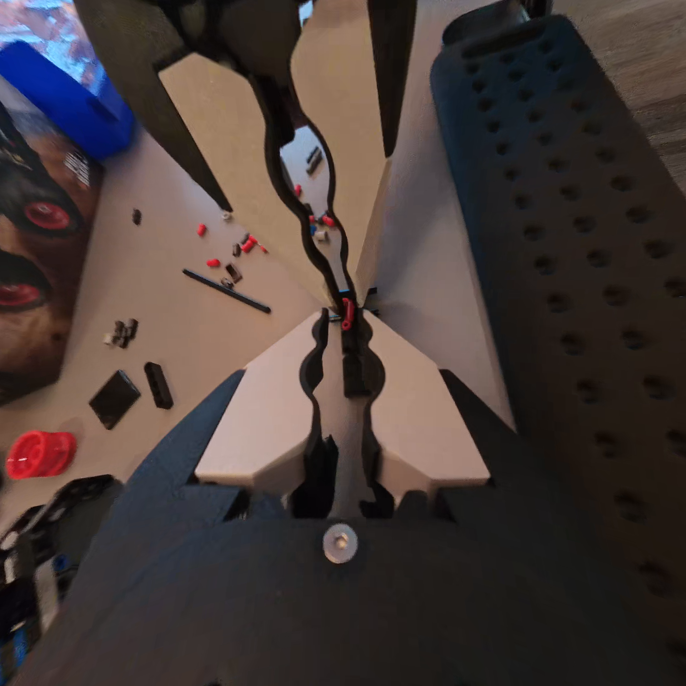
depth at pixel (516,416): 0.14 m.
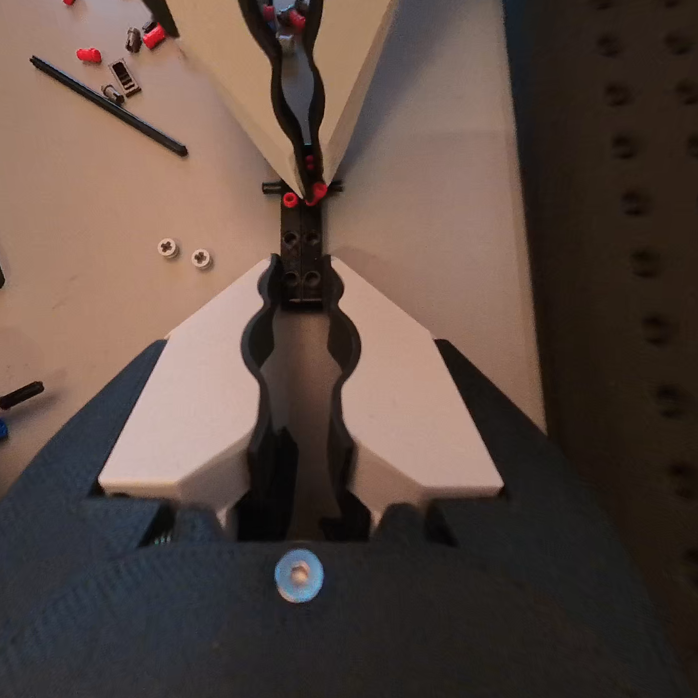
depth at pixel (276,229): 0.15 m.
